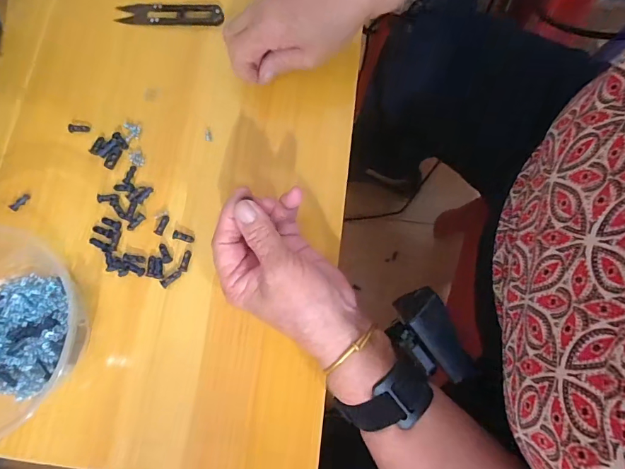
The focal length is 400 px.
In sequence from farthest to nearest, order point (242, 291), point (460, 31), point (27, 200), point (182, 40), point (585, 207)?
1. point (460, 31)
2. point (182, 40)
3. point (27, 200)
4. point (242, 291)
5. point (585, 207)

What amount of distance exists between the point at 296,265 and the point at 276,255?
14 mm

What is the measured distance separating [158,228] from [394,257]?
57.9 centimetres

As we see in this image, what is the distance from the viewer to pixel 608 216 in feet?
0.690

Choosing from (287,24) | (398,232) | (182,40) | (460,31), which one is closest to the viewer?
(287,24)

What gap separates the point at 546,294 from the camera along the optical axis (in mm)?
228

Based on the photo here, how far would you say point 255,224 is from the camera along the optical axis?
259mm

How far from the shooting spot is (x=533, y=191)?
0.269m

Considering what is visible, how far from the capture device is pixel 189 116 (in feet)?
1.159

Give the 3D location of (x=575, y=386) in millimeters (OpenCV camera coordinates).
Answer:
(130, 76, 199)

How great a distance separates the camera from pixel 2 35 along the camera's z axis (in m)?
0.380

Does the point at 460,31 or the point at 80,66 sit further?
the point at 460,31

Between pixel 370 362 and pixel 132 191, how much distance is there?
0.233 metres

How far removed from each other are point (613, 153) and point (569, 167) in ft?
0.081

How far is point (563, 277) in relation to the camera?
22.1 centimetres

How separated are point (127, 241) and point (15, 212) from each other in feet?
0.323

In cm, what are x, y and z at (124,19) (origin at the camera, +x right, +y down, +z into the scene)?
(-17.9, -20.5, 38.2)

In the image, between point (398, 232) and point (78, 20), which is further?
point (398, 232)

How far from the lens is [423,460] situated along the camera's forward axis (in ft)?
0.828

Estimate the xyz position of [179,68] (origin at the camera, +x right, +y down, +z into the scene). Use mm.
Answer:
(-121, -151, 364)

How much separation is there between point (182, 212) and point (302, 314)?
5.72 inches

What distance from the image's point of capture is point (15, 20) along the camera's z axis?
387 millimetres

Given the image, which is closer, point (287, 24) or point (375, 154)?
point (287, 24)
